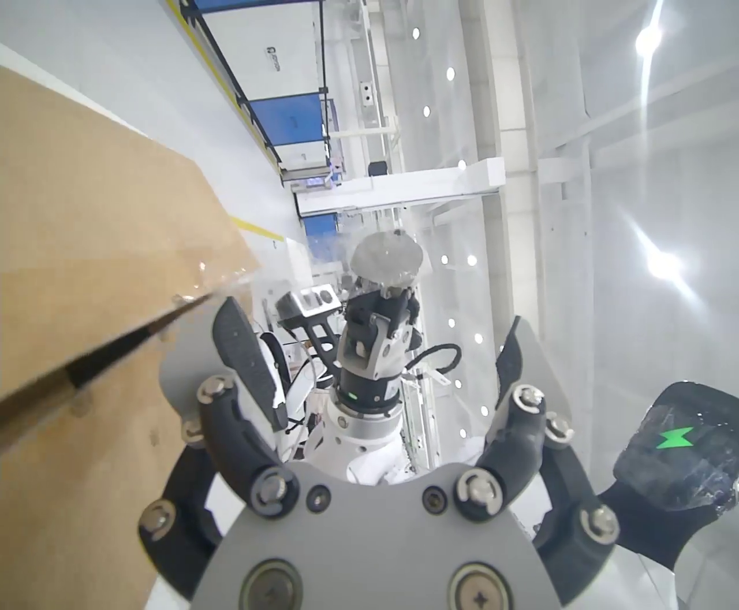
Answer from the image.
Prompt: distance camera the point at x=561, y=284
In meters, please. Just the number.
Response: 6.96

Prompt: Who's farther from the camera here, the point at x=211, y=42 or the point at x=239, y=129?
Response: point at x=239, y=129

Prompt: Estimate depth: the point at x=277, y=70. In meters, please. Just the number.
Response: 2.89

Prompt: distance camera the point at x=313, y=6
In meters, please. Just the number.
Response: 2.17

Prompt: checking depth order, the point at x=254, y=35 or the point at x=176, y=15 nearer the camera?
Response: point at x=176, y=15

Prompt: Quick check: how far is the point at x=277, y=70 from the point at x=561, y=284, in meters? Just the number.
Response: 7.38

